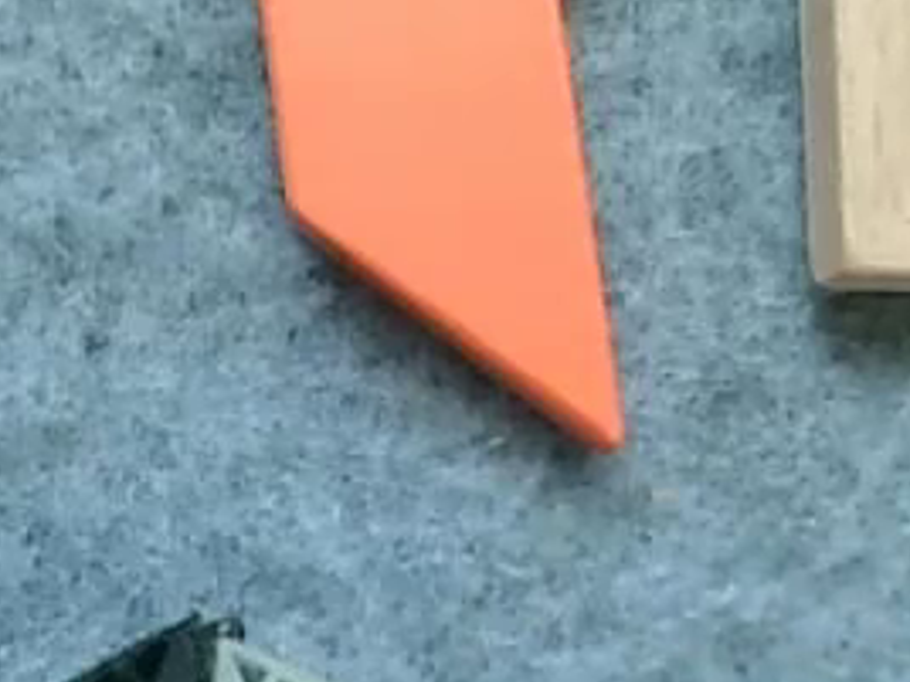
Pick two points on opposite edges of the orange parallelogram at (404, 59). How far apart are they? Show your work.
Real size ≈ 2.4 cm
Endpoints: (272, 80), (560, 36)
Apparent size = √((560 - 272)² + (80 - 36)²) = 291 px
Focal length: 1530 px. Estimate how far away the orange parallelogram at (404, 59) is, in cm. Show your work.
Depth = focal length · real size / apparent size = 1530 · 2.4 / 291 = 12.6 cm
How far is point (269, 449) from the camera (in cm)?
13.5
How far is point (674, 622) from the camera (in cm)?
13.4
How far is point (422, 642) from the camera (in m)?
0.134
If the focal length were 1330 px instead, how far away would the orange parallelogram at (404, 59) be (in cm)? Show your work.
Depth = focal length · real size / apparent size = 1330 · 2.4 / 291 = 11.0 cm
